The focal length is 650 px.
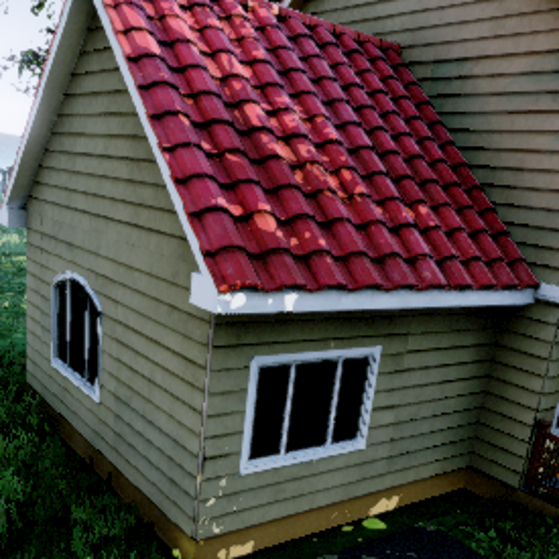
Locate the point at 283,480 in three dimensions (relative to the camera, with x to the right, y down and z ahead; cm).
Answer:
(4, 245, 756)

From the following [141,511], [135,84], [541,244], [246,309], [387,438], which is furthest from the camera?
[541,244]

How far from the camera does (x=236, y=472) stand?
712cm

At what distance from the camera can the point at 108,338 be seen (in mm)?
8654

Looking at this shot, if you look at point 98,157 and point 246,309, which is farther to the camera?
point 98,157

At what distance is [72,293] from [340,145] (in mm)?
4484

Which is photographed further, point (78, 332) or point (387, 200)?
point (78, 332)

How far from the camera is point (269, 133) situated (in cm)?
781

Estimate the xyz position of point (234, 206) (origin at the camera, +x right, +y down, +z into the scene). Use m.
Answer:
(-0.46, -0.69, 6.78)

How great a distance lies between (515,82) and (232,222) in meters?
5.36

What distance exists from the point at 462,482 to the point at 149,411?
17.4ft

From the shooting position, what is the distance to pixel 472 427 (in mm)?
9812

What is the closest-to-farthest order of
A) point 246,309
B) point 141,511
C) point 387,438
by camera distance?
1. point 246,309
2. point 141,511
3. point 387,438

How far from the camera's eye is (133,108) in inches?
313

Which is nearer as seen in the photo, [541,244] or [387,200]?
[387,200]

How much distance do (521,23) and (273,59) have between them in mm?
3519

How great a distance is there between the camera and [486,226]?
30.9ft

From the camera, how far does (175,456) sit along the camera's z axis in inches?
284

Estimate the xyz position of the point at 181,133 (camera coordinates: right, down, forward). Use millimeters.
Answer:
(-992, -1420, 6913)

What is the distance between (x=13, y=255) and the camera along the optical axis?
94.4ft

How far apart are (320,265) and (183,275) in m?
1.46

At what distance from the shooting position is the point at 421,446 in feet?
29.9

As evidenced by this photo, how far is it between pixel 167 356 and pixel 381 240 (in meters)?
2.79
